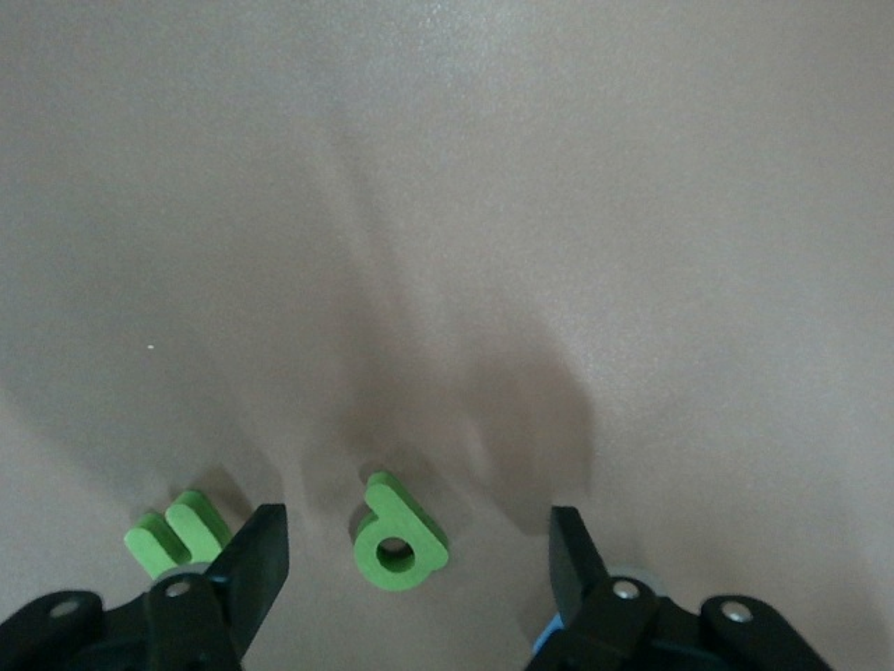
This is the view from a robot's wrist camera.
the small green foam letter seen at 397,538 L-R distance from jaws: Left 0.6 centimeters
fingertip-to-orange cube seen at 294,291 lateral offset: Not in frame
